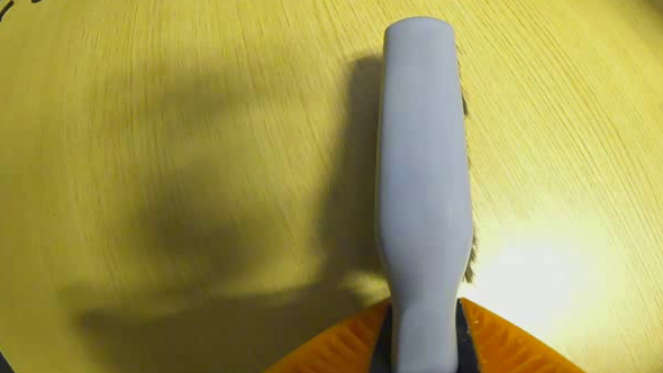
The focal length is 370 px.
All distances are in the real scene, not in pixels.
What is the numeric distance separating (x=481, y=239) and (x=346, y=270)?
2.75 inches

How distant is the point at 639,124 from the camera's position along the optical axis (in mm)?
170

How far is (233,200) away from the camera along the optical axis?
0.611 feet

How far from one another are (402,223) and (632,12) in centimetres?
29.3

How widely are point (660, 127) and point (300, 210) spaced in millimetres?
245

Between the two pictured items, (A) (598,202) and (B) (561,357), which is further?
(A) (598,202)

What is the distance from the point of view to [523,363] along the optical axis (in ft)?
0.296

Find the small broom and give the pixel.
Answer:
(420, 161)

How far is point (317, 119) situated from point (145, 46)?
14.5 cm

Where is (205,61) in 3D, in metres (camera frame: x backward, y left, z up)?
(-0.204, 0.084, 0.084)

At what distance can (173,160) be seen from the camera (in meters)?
0.193

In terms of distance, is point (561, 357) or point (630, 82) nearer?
point (561, 357)

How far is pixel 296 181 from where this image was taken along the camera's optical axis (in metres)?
0.185

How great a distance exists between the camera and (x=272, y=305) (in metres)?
0.173

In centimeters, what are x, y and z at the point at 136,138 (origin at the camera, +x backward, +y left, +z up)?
(-19.8, 12.3, 2.8)

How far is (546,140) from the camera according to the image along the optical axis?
17.6 cm

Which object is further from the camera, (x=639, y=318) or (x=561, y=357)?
(x=639, y=318)

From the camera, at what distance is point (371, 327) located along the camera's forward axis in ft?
0.416

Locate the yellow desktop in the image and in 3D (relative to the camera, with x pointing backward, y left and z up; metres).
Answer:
(180, 105), at (-0.200, 0.094, 0.051)
